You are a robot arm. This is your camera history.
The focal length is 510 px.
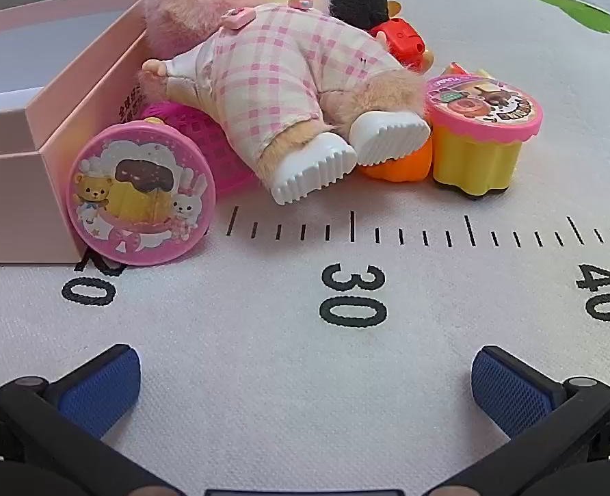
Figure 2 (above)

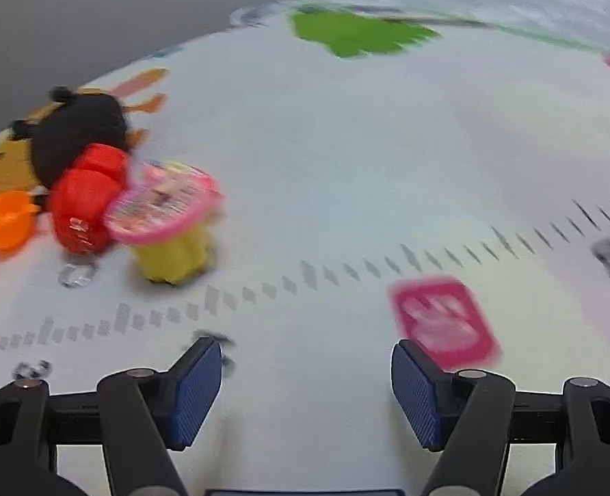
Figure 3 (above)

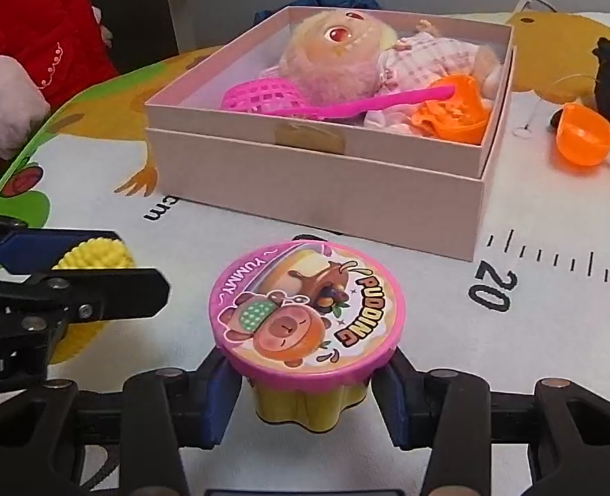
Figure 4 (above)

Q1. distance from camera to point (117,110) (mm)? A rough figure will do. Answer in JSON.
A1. {"answer_mm": 431}

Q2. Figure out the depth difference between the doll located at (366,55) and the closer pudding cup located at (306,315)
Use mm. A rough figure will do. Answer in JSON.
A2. {"answer_mm": 206}

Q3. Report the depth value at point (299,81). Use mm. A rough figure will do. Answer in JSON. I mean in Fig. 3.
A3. {"answer_mm": 404}

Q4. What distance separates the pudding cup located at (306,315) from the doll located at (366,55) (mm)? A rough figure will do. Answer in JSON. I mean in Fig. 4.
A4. {"answer_mm": 257}

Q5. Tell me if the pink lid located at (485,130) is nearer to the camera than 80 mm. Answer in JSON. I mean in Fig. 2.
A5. {"answer": false}

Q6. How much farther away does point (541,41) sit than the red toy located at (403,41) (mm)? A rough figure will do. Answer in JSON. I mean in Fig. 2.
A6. {"answer_mm": 67}

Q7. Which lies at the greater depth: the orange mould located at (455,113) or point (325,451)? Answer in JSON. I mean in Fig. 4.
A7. {"answer": "orange mould located at (455,113)"}

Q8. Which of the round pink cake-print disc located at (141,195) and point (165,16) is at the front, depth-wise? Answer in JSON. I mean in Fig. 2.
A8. {"answer": "round pink cake-print disc located at (141,195)"}

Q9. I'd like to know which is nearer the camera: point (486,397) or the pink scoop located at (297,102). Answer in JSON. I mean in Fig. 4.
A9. {"answer": "point (486,397)"}

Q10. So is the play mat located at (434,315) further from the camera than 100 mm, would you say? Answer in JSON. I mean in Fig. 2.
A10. {"answer": true}

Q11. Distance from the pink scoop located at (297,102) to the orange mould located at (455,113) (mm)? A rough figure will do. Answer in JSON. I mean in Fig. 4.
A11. {"answer_mm": 97}

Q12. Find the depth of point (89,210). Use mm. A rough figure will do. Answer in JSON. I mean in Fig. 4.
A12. {"answer_mm": 325}

